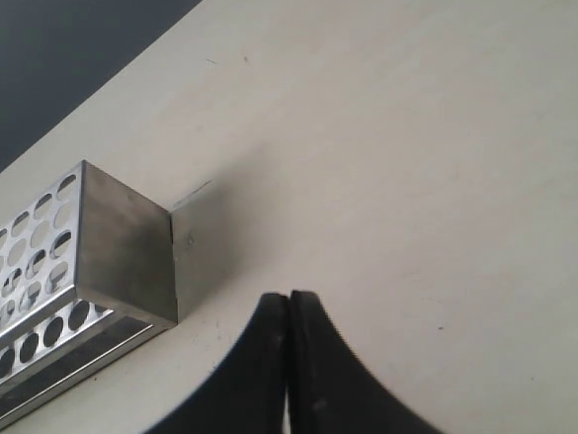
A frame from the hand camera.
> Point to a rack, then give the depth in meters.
(126,248), 0.338 m
